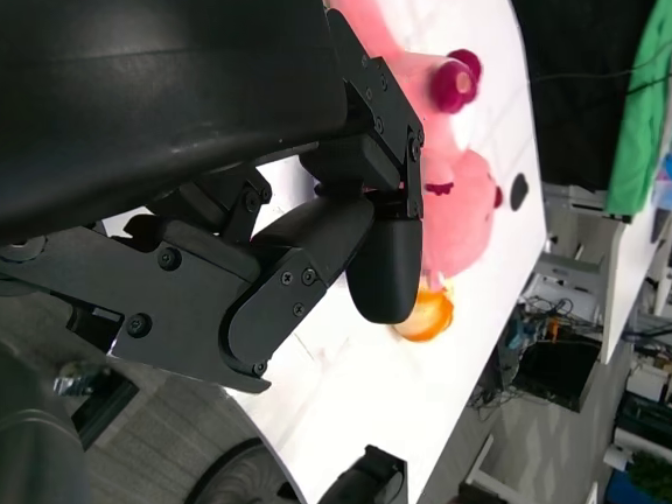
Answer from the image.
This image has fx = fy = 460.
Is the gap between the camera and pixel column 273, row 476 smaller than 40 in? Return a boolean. False
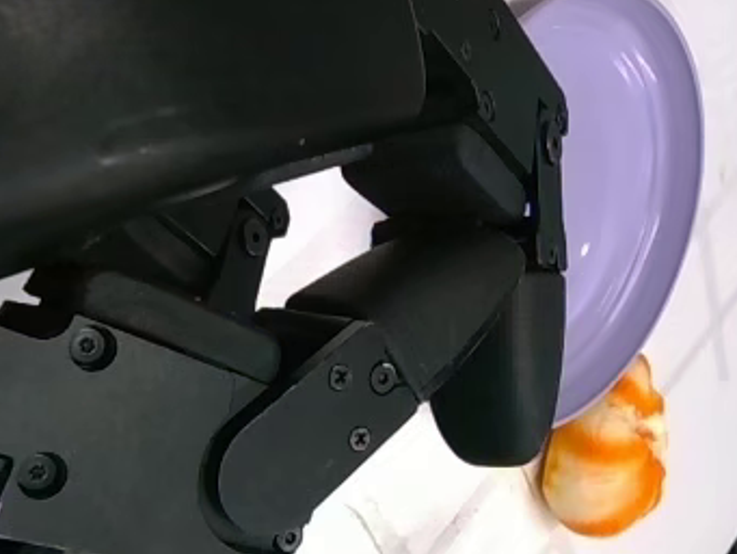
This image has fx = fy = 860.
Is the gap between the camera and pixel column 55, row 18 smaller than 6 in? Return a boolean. True
